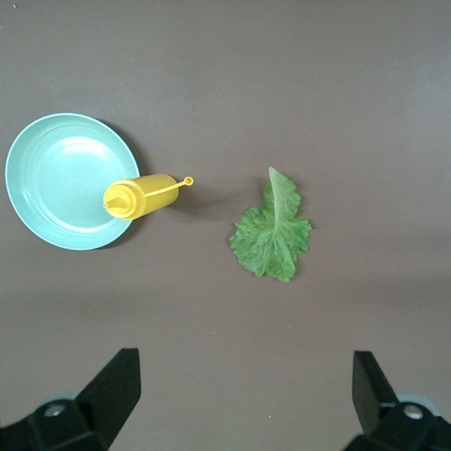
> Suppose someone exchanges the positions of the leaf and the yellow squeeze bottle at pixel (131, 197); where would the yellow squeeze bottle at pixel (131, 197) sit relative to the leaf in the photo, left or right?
right
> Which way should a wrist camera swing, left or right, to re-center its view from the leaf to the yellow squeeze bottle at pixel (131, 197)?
left
